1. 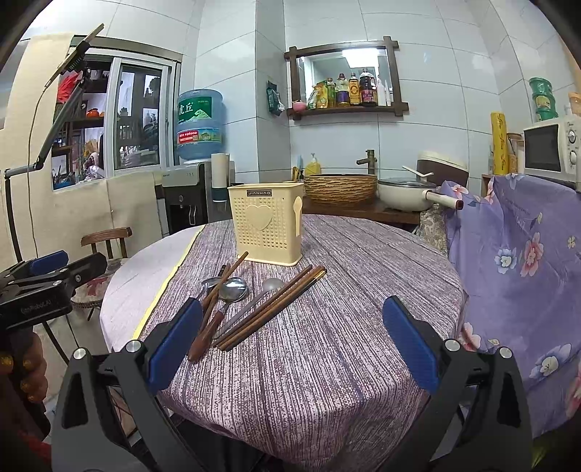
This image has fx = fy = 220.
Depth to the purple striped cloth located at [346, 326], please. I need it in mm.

250 mm

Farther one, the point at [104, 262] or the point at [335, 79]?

the point at [335, 79]

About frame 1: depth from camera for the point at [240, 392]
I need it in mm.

161 mm

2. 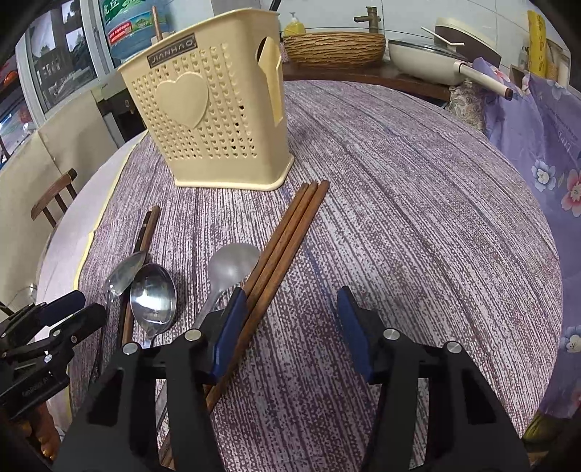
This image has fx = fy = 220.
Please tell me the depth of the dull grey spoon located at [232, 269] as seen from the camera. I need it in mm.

148 mm

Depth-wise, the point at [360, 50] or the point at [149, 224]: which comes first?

the point at [149, 224]

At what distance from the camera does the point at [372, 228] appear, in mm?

157 mm

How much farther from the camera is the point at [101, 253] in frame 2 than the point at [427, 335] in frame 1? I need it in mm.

106 mm

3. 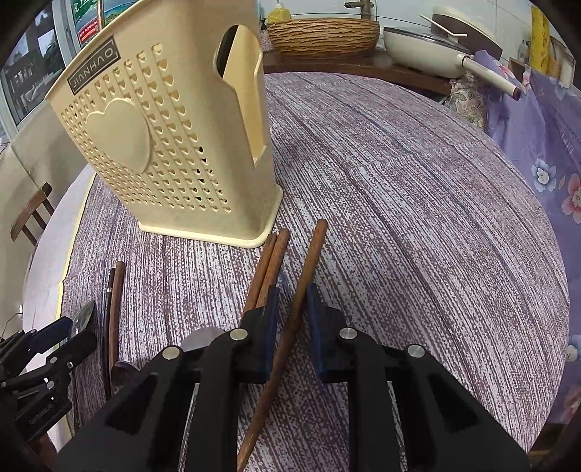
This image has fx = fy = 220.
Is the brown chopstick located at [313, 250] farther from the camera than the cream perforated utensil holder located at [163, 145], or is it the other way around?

the brown chopstick

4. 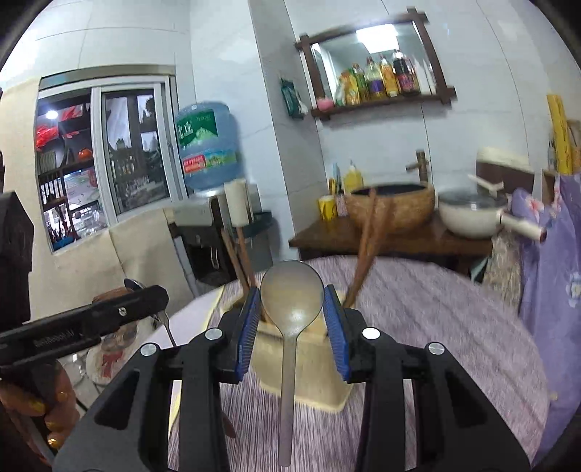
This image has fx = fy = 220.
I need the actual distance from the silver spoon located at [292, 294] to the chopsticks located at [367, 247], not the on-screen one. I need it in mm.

100 mm

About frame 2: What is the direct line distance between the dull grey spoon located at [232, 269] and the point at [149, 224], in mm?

108 mm

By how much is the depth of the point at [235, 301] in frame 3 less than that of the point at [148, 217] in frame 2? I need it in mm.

62 mm

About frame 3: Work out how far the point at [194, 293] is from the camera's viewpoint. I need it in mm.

135 mm

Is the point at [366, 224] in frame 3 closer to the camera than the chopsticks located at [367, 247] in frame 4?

yep

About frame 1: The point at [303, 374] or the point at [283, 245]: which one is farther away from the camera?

the point at [283, 245]

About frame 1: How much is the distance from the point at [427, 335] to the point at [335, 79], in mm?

1486 mm

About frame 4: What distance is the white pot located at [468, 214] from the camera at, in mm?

512 mm

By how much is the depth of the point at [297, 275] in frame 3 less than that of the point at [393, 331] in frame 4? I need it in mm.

196 mm

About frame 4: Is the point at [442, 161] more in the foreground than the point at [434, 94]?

nope

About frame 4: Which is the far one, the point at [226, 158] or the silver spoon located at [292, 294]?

the point at [226, 158]

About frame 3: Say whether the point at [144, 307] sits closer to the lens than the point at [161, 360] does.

nope

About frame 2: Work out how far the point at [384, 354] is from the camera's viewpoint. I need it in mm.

63 mm

